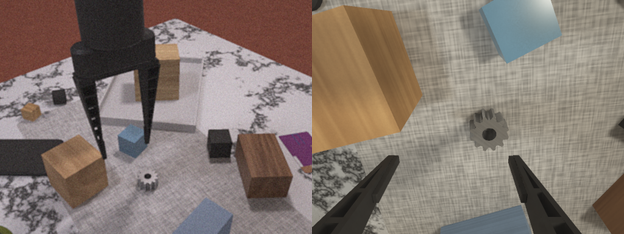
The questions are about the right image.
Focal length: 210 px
What's the length of the vector from the block at column 519, row 25 to the cube at column 359, row 77?
Answer:
Approximately 3.4 inches.
how far is it pixel column 566, row 29 to the gear at column 489, row 135
Answer:
Estimated: 3.7 inches.
Distance from camera: which is greater, the block at column 519, row 25 or the gear at column 489, row 135?
Answer:
That's the gear.
What's the camera depth reading for the cube at column 359, row 77?
Answer:
It's about 3.9 inches away.
Give me the direct distance from pixel column 460, row 173 to pixel column 577, row 79.
Answer:
My estimate is 5.0 inches.
If you measured straight from pixel column 318, row 52 to pixel column 452, row 114 with a ruler, what would you get?
Answer:
approx 3.9 inches
Work out how far pixel column 566, row 29 is from the camera's viewpoint.
Answer:
Approximately 5.8 inches.
